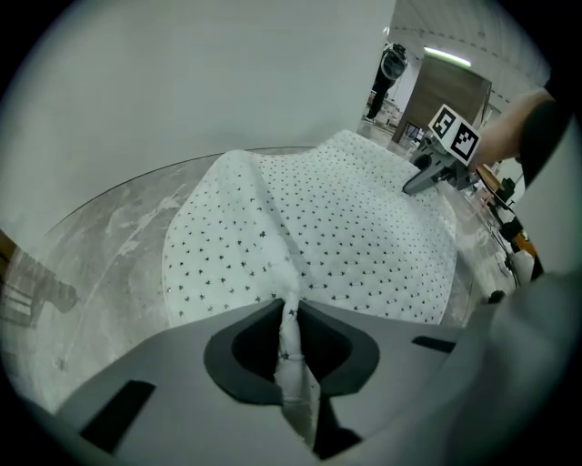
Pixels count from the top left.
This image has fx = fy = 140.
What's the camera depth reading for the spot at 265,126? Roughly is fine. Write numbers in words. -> Ten inches
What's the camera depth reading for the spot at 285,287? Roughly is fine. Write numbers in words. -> Four inches
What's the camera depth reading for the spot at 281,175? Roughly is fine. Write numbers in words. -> Seven inches
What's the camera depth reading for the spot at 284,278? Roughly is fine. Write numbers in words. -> Four inches
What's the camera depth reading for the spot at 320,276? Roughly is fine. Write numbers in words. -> Five inches
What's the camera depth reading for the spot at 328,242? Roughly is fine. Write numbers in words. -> Six inches
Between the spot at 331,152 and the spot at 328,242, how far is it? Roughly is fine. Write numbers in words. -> Ten inches
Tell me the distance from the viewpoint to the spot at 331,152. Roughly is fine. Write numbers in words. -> Eleven inches
